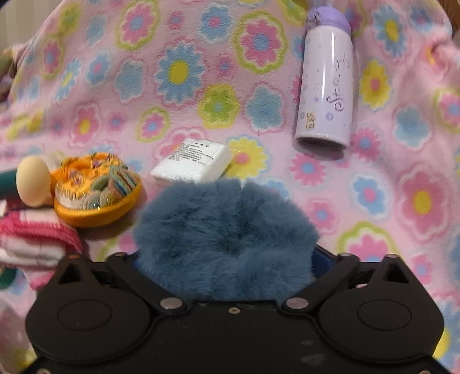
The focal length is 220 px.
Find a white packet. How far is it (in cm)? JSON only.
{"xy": [193, 164], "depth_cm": 17.6}
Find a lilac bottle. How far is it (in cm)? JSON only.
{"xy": [325, 86], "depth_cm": 19.6}
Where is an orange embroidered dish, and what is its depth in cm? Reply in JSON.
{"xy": [98, 190], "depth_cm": 12.4}
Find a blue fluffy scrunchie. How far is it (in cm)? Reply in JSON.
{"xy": [224, 230], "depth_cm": 11.0}
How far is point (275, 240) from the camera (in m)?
0.11
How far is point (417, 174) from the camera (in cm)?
15.2
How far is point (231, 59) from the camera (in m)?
0.22
